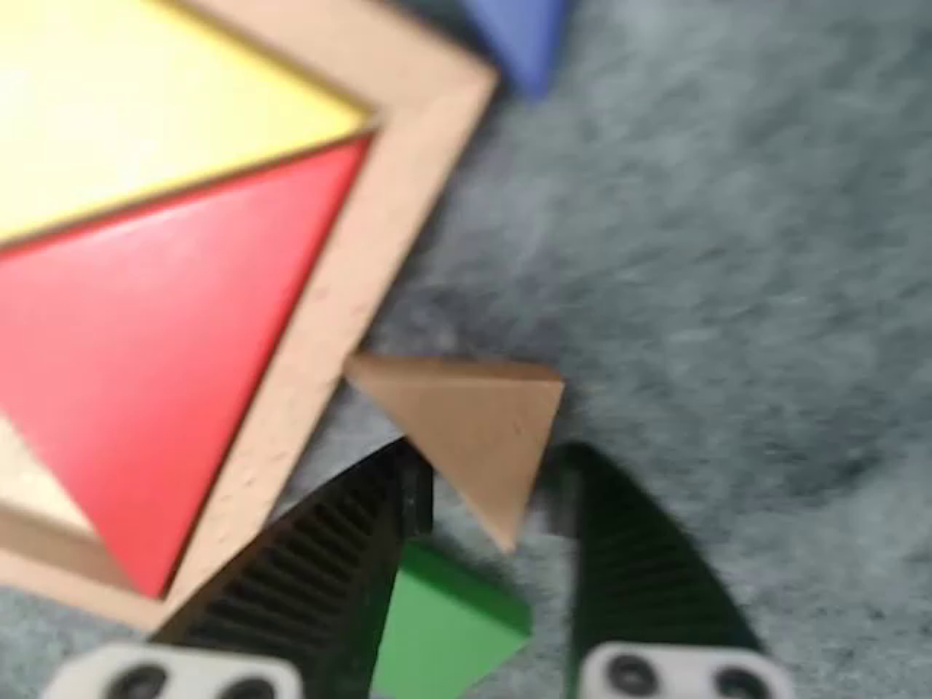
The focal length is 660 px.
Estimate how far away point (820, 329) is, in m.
0.105
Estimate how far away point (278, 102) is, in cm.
8.4
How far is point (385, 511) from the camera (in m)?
0.104
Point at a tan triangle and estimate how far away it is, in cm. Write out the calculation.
Location: (466, 417)
Edges: (425, 458), (529, 364)
Size in the image = sqrt((529 - 425)^2 + (458 - 364)^2) = 140 px
Actual size ≈ 2.3 cm
Distance from the camera = focal length * actual size / size in the image = 660 * 2.3 / 140 = 10.8 cm
